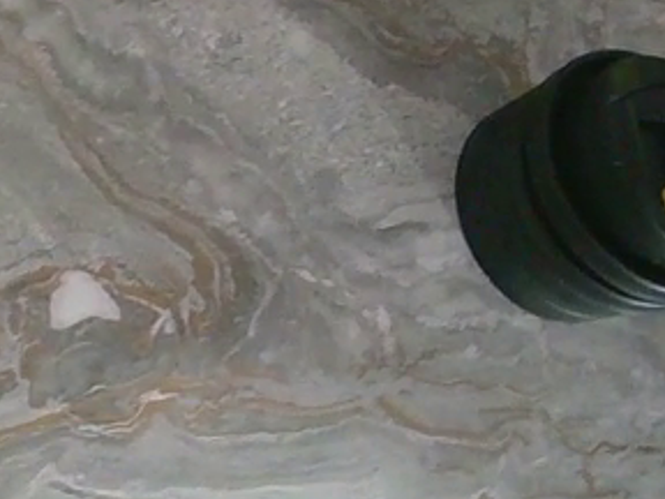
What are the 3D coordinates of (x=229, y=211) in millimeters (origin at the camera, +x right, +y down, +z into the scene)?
(-35, -13, 307)

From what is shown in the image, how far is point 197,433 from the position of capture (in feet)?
0.94

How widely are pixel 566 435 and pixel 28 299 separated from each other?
198mm

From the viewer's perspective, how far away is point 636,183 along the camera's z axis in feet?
0.97

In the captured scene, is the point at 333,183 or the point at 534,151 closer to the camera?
the point at 534,151

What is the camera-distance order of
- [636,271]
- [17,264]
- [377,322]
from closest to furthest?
[17,264] → [636,271] → [377,322]

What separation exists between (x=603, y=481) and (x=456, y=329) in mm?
78

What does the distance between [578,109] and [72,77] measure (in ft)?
0.55

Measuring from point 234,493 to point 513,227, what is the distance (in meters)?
0.13

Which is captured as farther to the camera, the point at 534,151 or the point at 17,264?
the point at 534,151

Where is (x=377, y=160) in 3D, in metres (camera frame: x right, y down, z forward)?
(0.016, -0.033, 0.338)

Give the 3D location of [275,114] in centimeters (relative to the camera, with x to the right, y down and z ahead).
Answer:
(-2.1, -4.9, 32.4)

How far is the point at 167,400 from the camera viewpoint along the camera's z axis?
284mm

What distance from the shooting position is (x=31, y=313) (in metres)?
0.27

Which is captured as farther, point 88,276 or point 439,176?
point 439,176

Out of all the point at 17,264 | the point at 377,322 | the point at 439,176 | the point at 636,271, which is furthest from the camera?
the point at 439,176

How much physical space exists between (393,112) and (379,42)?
0.03 meters

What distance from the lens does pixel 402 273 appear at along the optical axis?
1.085 feet

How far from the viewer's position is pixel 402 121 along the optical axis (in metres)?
0.35

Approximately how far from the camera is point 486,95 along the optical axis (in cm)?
36.6

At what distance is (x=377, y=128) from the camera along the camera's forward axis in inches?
13.41

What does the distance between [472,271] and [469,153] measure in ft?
0.14

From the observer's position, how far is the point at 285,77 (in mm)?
329
